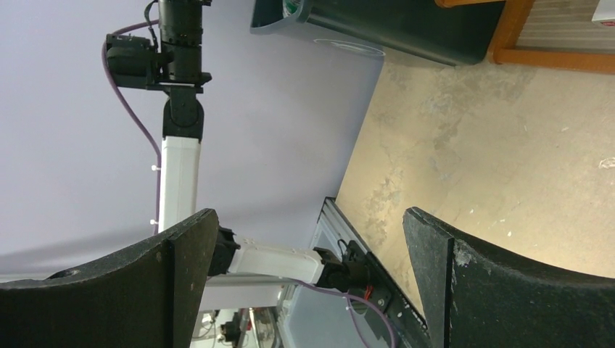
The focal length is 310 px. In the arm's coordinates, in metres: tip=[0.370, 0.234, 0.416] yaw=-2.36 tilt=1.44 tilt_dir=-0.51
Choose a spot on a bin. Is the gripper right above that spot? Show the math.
Bin: pixel (441, 34)
Where the gripper would land: right of the image
Offset right in the image ≈ -0.108 m
Offset up in the image ≈ 0.326 m
Image right, in the arm's axes = (cos(yaw), sin(yaw)) = (cos(-2.36), sin(-2.36)) = (-0.710, -0.704)
Image up, in the arm's axes = (-sin(yaw), cos(yaw)) = (0.704, -0.710)
Move = offset right × image right + offset up × image up = -0.108 × (-0.710, -0.704) + 0.326 × (0.704, -0.710) = (0.306, -0.155) m
New position = tip + move = (0.370, 0.234) + (0.306, -0.155) = (0.676, 0.079) m
Distance to move = √(0.306² + (-0.155)²) = 0.343 m
Lined up (within 0.02 m)? 0.343 ≥ 0.02, so no
